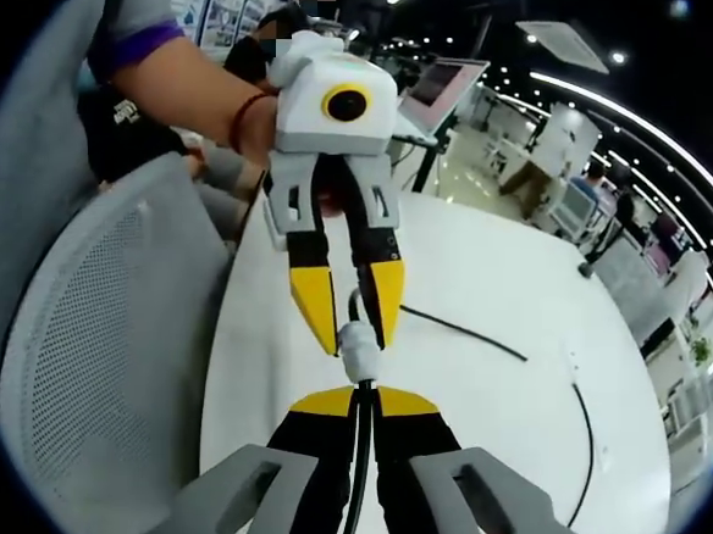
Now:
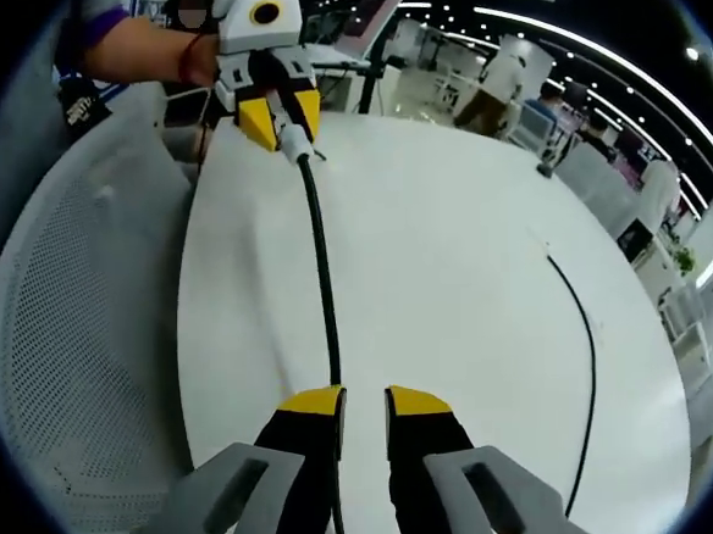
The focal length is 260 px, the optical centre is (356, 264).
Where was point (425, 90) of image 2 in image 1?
[474, 154]
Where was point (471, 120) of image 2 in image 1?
[516, 189]
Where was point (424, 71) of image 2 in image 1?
[475, 131]
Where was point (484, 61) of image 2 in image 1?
[533, 128]
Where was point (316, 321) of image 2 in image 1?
hidden
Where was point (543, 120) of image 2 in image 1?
[586, 200]
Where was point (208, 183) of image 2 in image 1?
[247, 257]
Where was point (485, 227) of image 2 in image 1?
[520, 351]
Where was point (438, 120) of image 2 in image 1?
[484, 185]
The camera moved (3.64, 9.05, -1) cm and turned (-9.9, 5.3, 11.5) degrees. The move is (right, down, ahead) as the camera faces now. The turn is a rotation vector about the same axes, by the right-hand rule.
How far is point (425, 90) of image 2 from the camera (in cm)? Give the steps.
Same point in image 1: (474, 154)
Lens distortion: too large to triangulate
Depth by eye: about 418.0 cm
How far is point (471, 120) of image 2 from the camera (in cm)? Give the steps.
Same point in image 1: (516, 189)
Lens distortion: too large to triangulate
Depth by eye: about 322.4 cm
